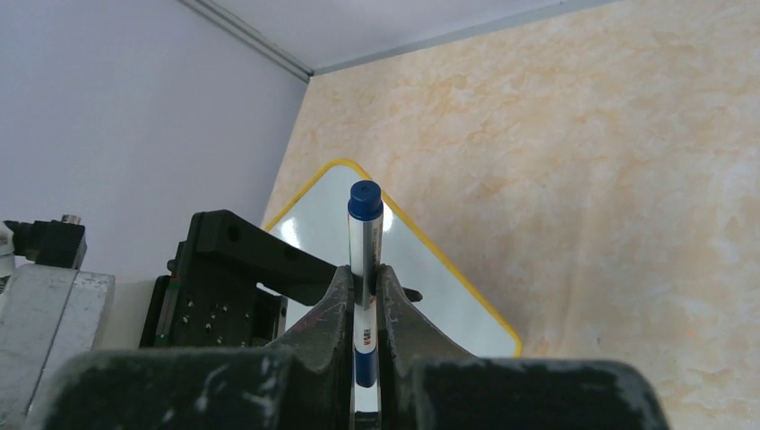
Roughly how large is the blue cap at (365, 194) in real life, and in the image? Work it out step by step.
Actual size ≈ 1.2 cm
Edges: (365, 180), (365, 220)
Size in pixels = 220 − 180 = 40 px
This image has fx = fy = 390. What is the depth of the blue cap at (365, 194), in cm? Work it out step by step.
Depth = focal length × actual size ÷ size in pixels = 390 × 1.2 ÷ 40 = 11.7 cm
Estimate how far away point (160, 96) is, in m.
0.778
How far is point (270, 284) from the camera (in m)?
0.199
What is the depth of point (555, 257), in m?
0.432
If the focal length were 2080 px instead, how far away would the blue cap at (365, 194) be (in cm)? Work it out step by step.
Depth = focal length × actual size ÷ size in pixels = 2080 × 1.2 ÷ 40 = 62.4 cm
